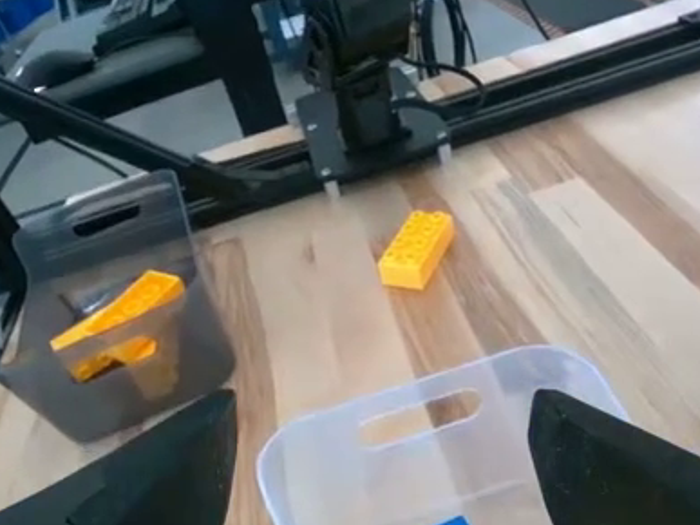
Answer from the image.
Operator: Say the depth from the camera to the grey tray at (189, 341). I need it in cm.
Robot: approximately 35.5 centimetres
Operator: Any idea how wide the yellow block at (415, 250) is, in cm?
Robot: approximately 3.9 centimetres
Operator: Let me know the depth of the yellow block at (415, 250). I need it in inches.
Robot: approximately 16.1 inches
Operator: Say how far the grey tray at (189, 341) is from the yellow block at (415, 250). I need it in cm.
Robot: approximately 16.6 centimetres
